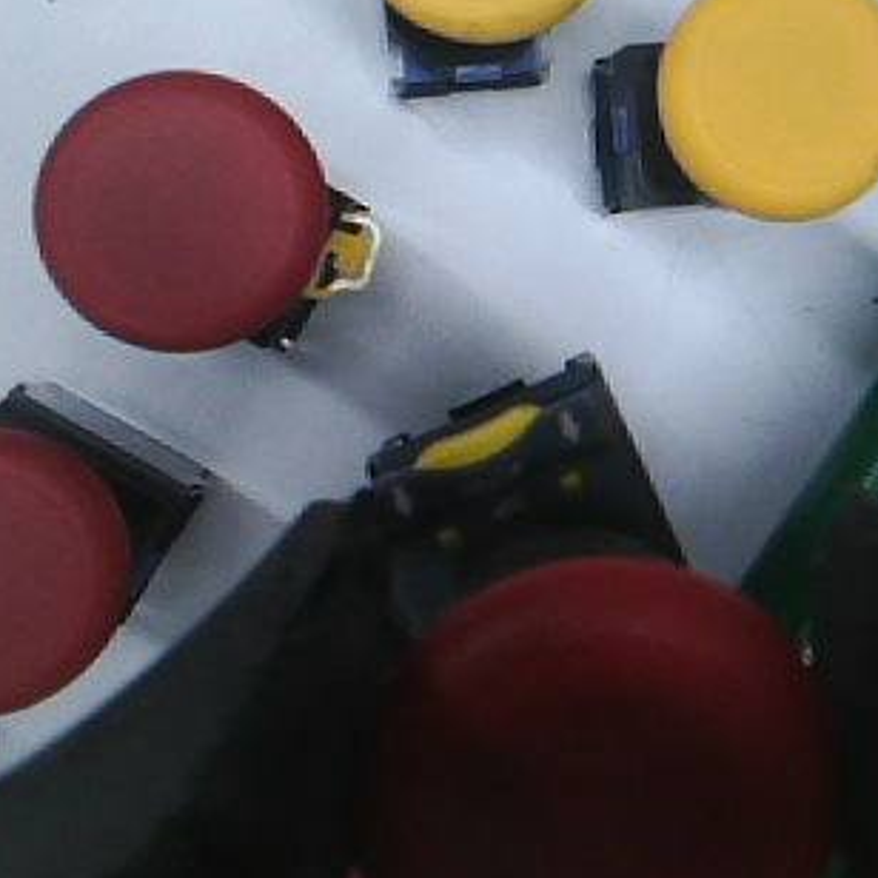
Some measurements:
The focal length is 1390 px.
<question>Jaw opening for the red button at (183, 200) (millimeters)? No need to be exact. Answer in JSON.</question>
<answer>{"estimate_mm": 38}</answer>
